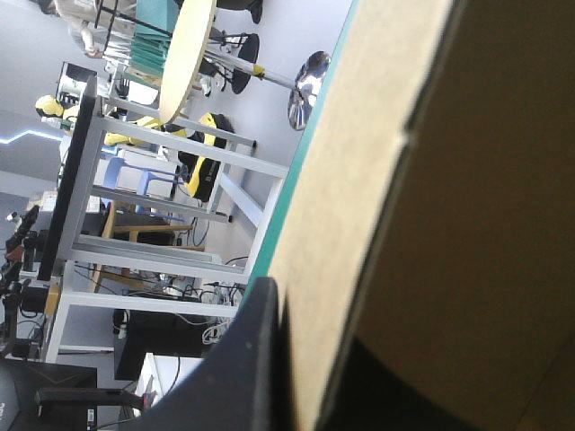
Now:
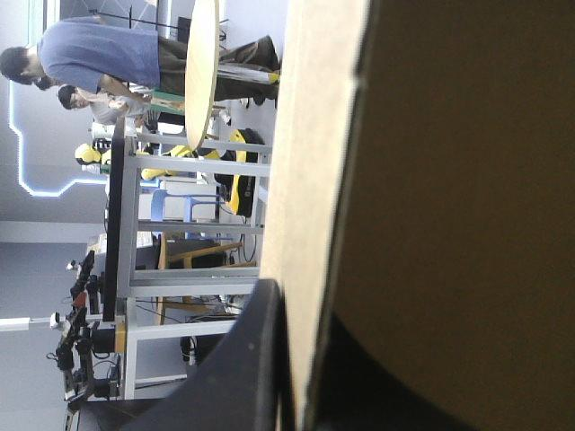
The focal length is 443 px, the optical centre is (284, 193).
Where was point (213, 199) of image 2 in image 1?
[171, 178]
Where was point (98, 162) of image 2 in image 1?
[59, 116]
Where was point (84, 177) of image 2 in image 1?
[38, 129]
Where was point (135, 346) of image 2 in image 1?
[66, 310]
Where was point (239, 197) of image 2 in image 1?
[199, 181]
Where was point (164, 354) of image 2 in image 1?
[95, 323]
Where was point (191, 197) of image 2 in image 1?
[149, 171]
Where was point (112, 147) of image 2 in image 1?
[81, 104]
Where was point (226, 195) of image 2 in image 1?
[186, 176]
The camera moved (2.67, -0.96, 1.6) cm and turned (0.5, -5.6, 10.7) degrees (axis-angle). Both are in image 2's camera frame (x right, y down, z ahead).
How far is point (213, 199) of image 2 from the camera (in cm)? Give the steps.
In image 1: (171, 178)
Lens distortion: small
Corrected for the turn = (171, 178) rotated by (-0.5, 5.6, -10.7) degrees = (215, 199)
Parallax in x = 215 − 213 = 2 px, too small to triangulate
Estimated depth ≈ 491.3 cm
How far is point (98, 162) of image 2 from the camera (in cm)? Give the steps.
In image 1: (59, 116)
Lens distortion: small
Corrected for the turn = (59, 116) rotated by (-0.5, 5.6, -10.7) degrees = (102, 160)
Parallax in x = 102 − 98 = 4 px, too small to triangulate
Estimated depth ≈ 323.1 cm
